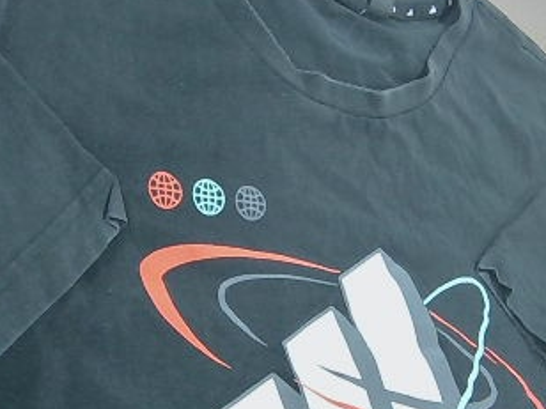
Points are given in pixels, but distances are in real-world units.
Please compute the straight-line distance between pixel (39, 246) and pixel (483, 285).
roughly 265 millimetres
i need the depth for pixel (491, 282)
roughly 485 millimetres
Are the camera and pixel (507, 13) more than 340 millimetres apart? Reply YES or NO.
YES
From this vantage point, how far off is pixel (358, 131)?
roughly 457 millimetres
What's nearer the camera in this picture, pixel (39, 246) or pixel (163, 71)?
pixel (39, 246)
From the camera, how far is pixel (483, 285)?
roughly 481 millimetres
